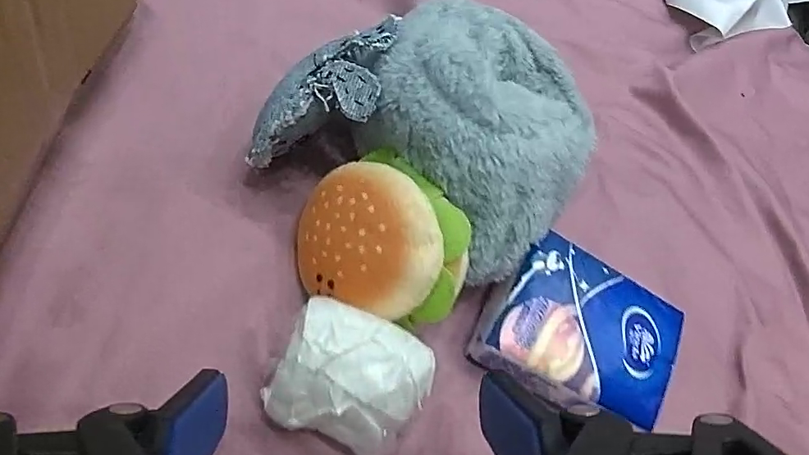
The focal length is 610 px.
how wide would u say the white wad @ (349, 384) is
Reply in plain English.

Somewhere near 38 mm.

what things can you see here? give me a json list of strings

["burger plush", "grey fuzzy item with a denim-like flap", "blue box", "white crumpled wad", "white piece of paper or cloth", "brown cardboard"]

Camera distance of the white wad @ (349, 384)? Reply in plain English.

I'd estimate 151 mm.

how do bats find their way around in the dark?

most bats use echolocation, making sounds and listening for the echoes.

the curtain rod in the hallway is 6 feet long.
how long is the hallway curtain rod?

6 feet

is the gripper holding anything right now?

no, nothing

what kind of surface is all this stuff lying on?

a pinkish cloth or sheet

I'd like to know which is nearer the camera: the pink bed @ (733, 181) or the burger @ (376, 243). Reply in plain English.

I'd say the burger.

